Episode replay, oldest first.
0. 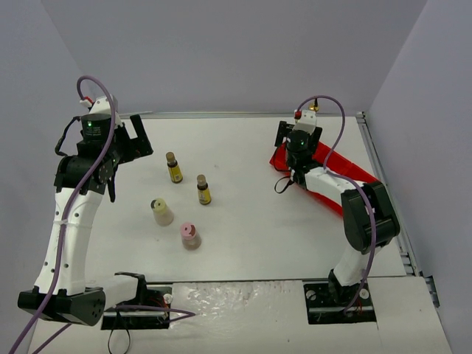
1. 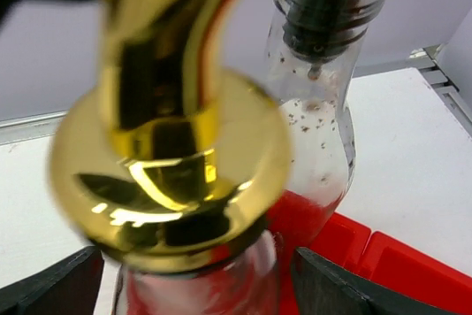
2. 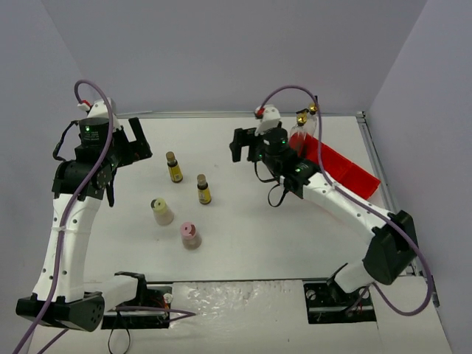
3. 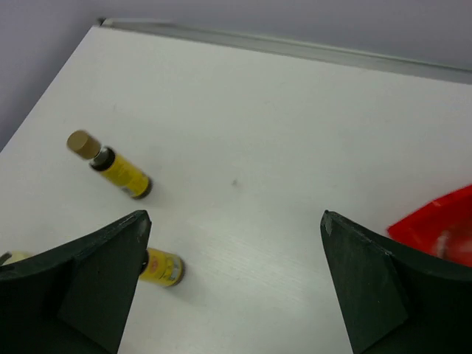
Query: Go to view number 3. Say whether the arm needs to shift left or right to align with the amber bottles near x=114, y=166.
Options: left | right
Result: left
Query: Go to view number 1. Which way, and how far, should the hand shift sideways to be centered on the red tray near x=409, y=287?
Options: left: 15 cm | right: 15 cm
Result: right: 15 cm
